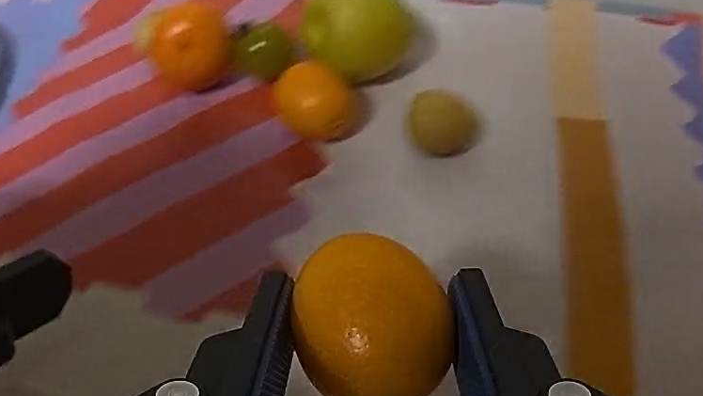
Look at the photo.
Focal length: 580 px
Prompt: The orange fruit near column 313, row 100 width? Answer in cm.
Response: roughly 3.7 cm

Prompt: Distance from the orange fruit near column 313, row 100 to the green apple near column 354, row 23? Answer in cm.
Response: roughly 3.8 cm

